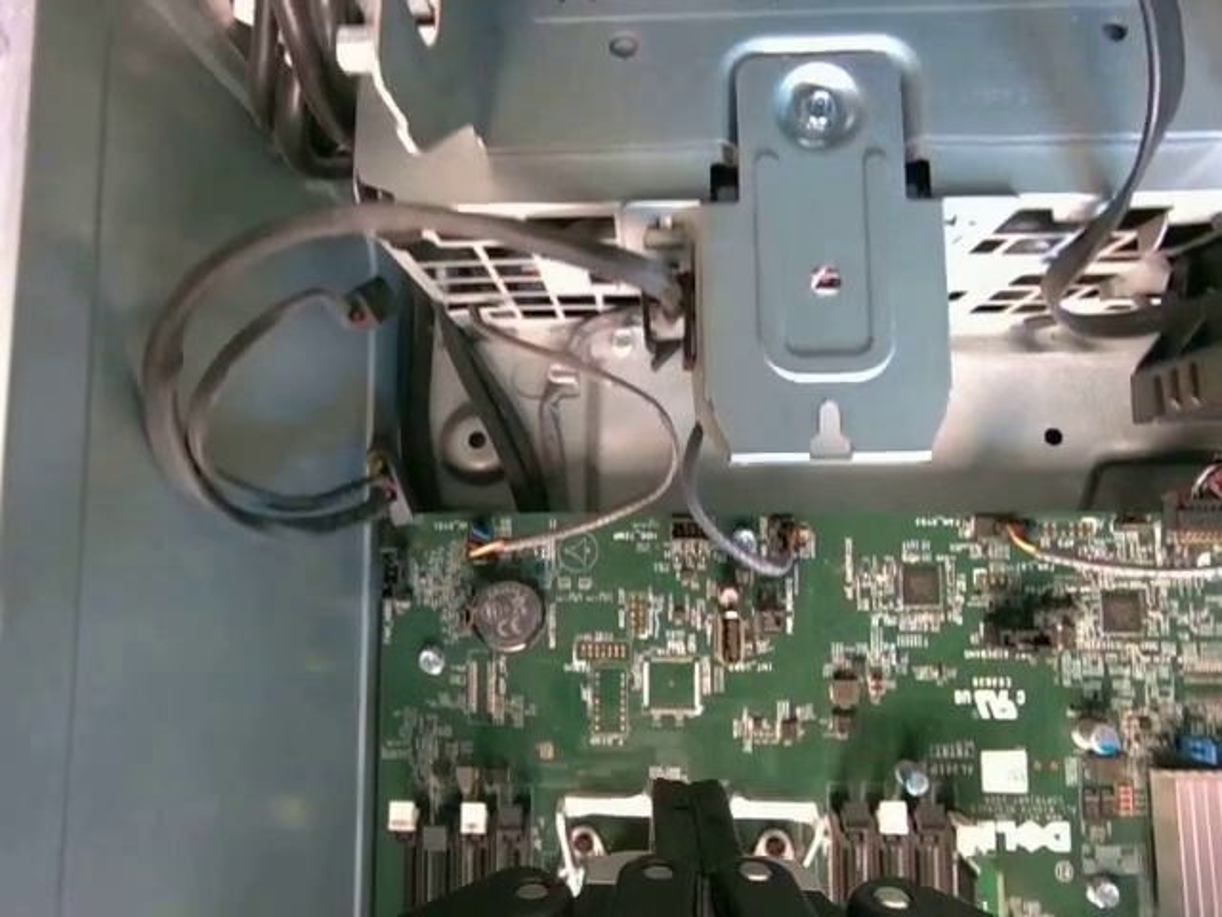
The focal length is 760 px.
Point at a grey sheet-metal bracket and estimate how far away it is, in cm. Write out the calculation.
Position in the image: (821, 272)
Endpoints: (818, 57), (824, 458)
Size in the image = √((824 - 818)² + (458 - 57)²) = 401 px
Real size ≈ 8.3 cm
Distance = focal length · real size / size in the image = 760 · 8.3 / 401 = 15.7 cm
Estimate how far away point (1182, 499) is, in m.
0.22
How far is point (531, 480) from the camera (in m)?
0.24
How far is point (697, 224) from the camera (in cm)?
15.6
